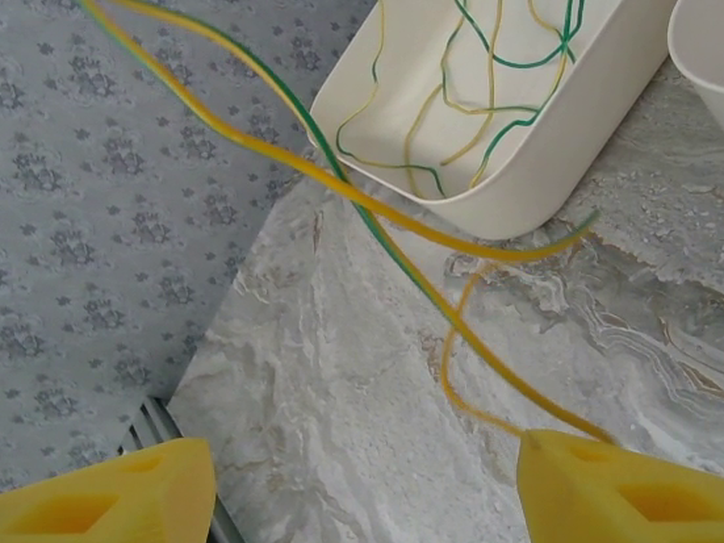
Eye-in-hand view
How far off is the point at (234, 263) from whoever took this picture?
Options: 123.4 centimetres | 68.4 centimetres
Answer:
68.4 centimetres
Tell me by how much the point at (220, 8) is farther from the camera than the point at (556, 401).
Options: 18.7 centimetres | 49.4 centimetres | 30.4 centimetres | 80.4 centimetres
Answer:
30.4 centimetres
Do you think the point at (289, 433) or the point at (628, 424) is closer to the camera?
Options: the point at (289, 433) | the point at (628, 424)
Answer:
the point at (628, 424)
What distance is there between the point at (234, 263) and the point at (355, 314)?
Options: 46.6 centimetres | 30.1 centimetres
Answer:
30.1 centimetres
